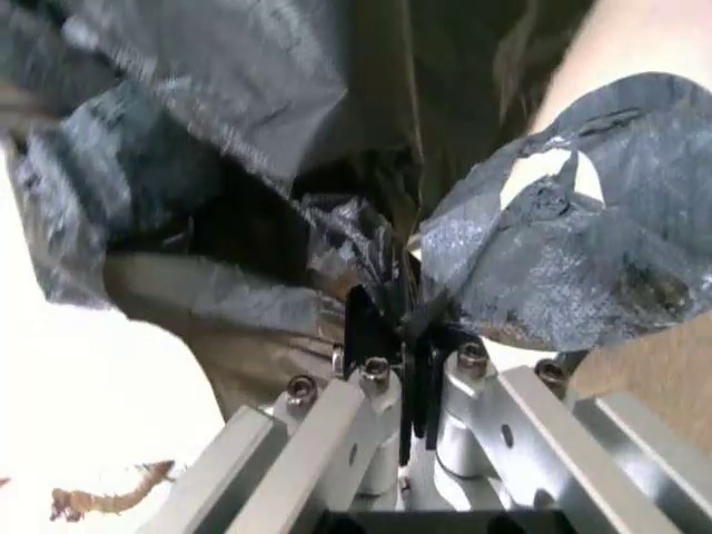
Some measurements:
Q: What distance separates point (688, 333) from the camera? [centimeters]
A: 47.2 centimeters
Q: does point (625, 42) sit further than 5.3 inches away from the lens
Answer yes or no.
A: Yes
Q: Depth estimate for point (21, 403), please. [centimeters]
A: 45.9 centimeters
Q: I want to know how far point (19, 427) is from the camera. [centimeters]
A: 48.5 centimeters
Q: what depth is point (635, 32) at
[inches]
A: 12.7 inches
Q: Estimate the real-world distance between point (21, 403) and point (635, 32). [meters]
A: 0.752 meters
